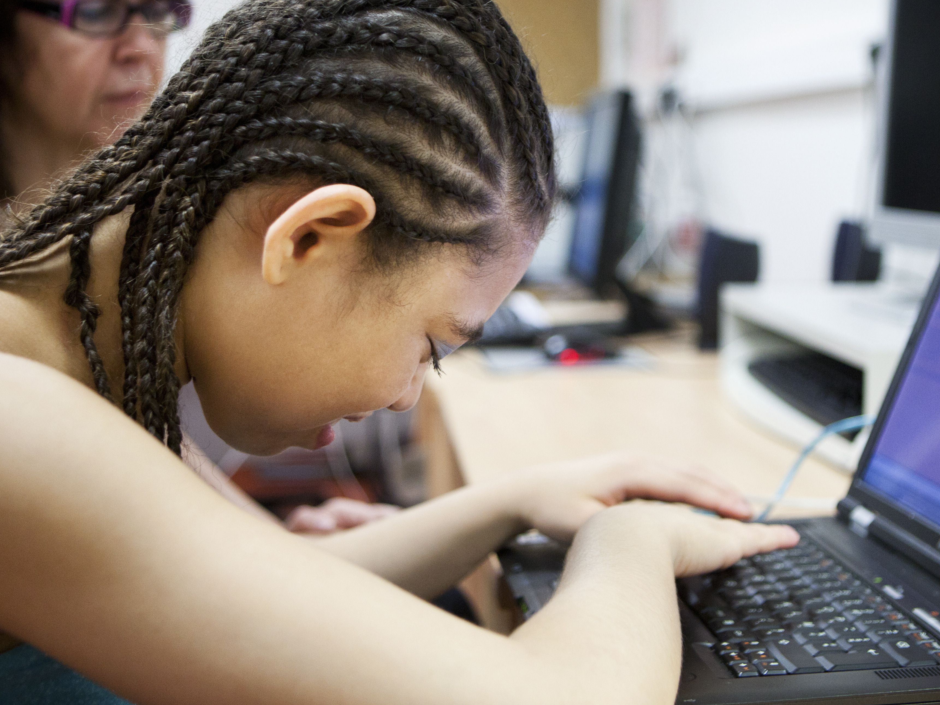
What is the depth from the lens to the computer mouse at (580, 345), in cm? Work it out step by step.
Edges: (543, 353), (616, 344)
Real span across the view ≈ 12.9 cm
Span in the image = √((616 − 543)² + (353 − 344)²) = 74 px
Focal length ≈ 950 px
Depth = focal length × real span / span in the image = 950 × 12.9 / 74 = 165.6 cm
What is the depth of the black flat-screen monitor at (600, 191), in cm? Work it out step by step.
Edges: (619, 89), (596, 291)
Real span across the view ≈ 39.2 cm
Span in the image = √((619 − 596)² + (291 − 89)²) = 203 px
Depth = focal length × real span / span in the image = 950 × 39.2 / 203 = 183.4 cm
